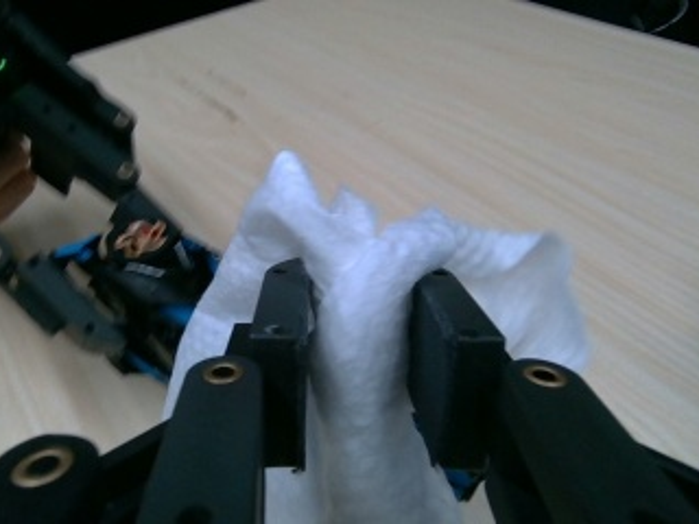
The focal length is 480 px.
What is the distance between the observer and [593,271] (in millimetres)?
231

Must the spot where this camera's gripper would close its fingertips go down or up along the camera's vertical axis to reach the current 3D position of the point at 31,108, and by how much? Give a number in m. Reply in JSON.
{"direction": "up", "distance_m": 0.060}

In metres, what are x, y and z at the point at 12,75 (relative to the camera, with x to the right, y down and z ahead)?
(-0.116, -0.065, 0.153)

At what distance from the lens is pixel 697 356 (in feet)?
0.657

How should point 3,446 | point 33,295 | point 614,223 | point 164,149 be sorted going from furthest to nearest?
1. point 164,149
2. point 614,223
3. point 3,446
4. point 33,295

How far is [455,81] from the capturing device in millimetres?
366

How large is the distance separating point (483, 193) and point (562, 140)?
79 mm

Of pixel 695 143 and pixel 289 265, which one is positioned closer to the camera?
pixel 289 265

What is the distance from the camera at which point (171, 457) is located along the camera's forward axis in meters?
0.047

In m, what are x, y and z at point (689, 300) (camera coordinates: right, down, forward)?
(0.148, 0.017, 0.220)

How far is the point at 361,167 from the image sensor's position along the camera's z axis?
11.41 inches

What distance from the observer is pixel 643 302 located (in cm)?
21.9

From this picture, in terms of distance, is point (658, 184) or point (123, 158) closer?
point (123, 158)

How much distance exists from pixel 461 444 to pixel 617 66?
0.405 meters

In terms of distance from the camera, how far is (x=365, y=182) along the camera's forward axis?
0.912ft

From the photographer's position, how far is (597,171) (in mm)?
287

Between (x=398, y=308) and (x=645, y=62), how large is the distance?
40.9cm

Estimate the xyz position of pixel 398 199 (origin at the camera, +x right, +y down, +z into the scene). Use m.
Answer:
(0.027, -0.035, 0.268)

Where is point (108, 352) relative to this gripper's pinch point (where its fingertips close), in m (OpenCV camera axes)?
(-0.077, 0.023, 0.035)

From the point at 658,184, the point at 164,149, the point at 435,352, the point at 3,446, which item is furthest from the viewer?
the point at 164,149

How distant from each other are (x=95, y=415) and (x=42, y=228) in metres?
0.129

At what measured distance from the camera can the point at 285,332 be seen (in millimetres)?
69

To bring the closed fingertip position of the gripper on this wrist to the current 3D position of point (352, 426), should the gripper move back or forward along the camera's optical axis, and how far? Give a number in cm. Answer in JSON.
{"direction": "back", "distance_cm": 3.1}

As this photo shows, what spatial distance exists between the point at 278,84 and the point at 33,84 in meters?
0.225

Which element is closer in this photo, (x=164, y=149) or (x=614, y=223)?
(x=614, y=223)

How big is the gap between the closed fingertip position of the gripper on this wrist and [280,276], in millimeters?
27

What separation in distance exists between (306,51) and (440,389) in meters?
0.397
